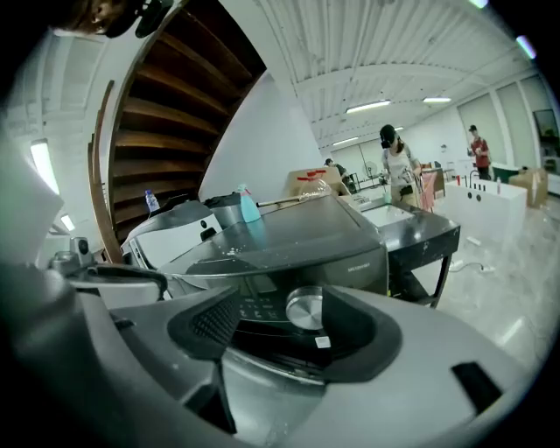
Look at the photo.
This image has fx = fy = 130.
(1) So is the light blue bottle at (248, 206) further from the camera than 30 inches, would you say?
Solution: no
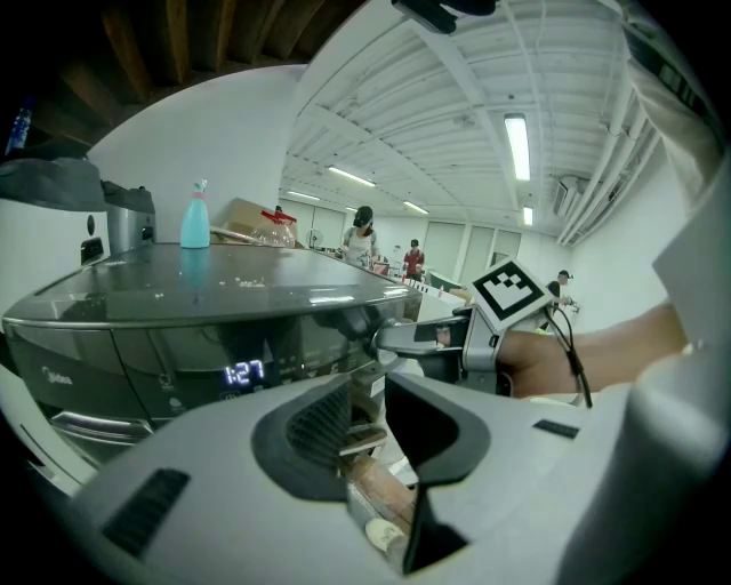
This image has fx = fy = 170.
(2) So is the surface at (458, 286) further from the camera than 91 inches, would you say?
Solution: yes
